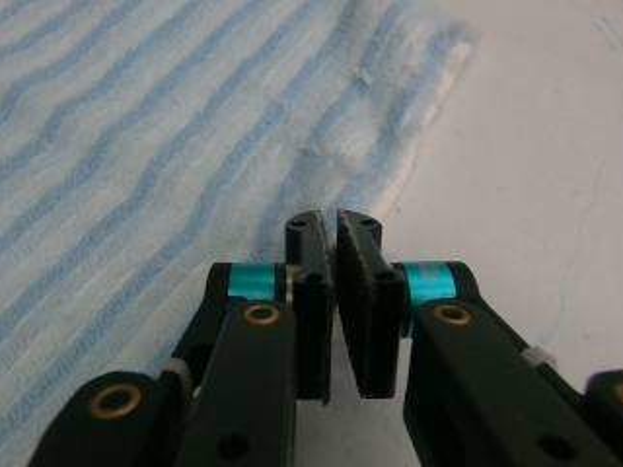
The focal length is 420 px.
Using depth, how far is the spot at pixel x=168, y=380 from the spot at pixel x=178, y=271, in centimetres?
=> 5.5 cm
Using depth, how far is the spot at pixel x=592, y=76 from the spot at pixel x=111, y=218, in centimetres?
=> 17.4 cm
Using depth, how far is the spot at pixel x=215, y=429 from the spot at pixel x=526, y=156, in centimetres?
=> 13.1 cm
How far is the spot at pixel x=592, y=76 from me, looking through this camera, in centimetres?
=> 16.1 cm
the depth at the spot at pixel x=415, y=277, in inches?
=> 3.1 in
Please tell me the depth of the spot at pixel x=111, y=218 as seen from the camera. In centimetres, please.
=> 11.5 cm
